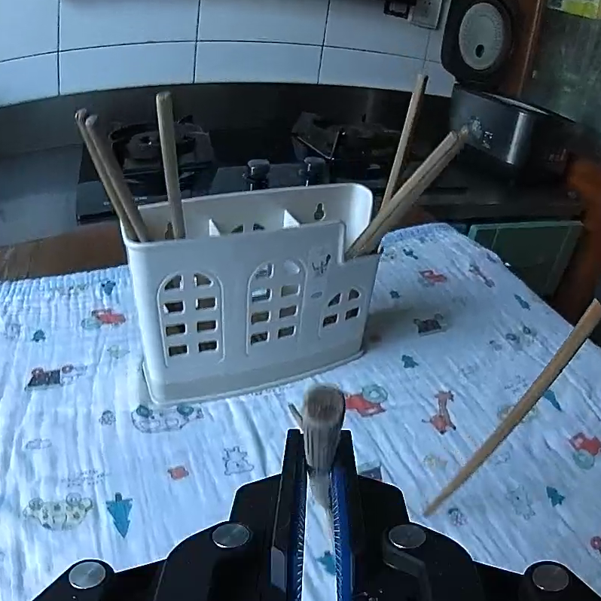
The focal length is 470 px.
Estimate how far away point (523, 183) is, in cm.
100.1
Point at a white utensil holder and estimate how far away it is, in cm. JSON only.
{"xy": [259, 300], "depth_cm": 32.3}
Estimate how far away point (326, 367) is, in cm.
40.0
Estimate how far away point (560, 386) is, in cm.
41.3
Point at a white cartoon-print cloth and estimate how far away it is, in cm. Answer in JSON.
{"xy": [4, 453], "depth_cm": 28.1}
